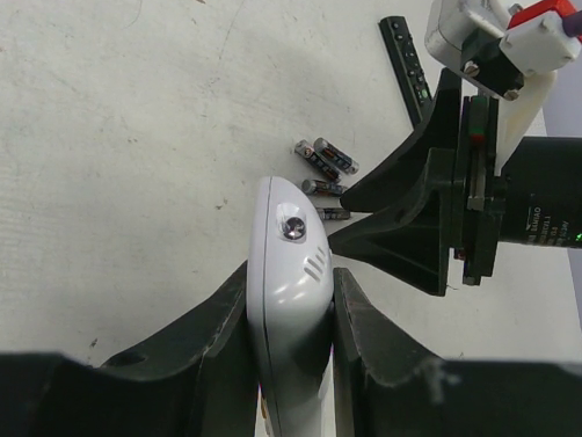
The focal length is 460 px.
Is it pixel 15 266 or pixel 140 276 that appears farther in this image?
pixel 140 276

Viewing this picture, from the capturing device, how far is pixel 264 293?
0.098m

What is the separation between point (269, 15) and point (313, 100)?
67 mm

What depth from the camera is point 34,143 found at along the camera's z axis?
203 mm

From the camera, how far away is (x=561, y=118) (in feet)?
2.606

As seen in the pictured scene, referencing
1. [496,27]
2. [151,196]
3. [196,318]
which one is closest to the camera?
[196,318]

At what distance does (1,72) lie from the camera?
20.0 centimetres

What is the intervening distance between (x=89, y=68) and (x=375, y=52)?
0.273 meters

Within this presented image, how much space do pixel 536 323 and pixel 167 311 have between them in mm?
523

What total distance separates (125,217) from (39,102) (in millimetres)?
63

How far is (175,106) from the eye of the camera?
0.257m

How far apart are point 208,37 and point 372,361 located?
0.257m

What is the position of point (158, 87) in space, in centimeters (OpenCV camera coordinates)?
(-7.2, -7.1, 25.2)

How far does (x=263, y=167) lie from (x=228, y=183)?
0.104ft

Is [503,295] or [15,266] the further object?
[503,295]

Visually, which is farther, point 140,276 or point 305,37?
point 305,37

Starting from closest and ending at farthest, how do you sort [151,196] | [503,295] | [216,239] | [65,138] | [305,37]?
[65,138], [151,196], [216,239], [305,37], [503,295]

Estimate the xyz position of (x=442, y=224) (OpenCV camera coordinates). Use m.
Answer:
(0.072, 0.003, 0.213)

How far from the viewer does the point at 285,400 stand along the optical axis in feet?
0.400

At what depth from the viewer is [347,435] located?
0.244ft

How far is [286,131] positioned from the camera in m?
0.316

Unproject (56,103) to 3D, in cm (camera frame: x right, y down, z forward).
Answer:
(-10.7, -5.3, 21.3)

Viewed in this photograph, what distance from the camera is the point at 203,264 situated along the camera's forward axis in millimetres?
250
